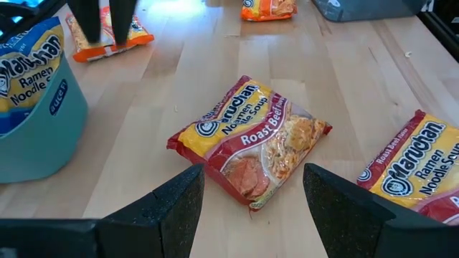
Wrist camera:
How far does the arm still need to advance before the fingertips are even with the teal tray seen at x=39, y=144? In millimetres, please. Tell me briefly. About 109 mm along the axis.
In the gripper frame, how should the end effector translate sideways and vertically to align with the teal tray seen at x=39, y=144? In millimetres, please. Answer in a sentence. You'd move 199 mm left and 33 mm down.
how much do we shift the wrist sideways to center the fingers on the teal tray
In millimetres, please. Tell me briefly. Probably 199 mm left.
